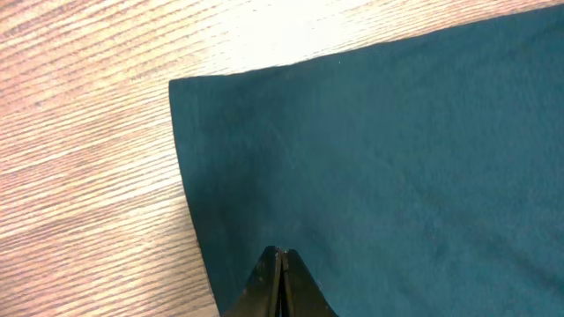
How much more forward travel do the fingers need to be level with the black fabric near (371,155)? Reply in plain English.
122 millimetres or so.
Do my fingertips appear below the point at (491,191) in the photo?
Yes.
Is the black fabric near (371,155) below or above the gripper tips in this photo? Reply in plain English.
The black fabric near (371,155) appears above the gripper tips in the photo.
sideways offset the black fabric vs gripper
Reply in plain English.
Looks like 66 millimetres to the right.
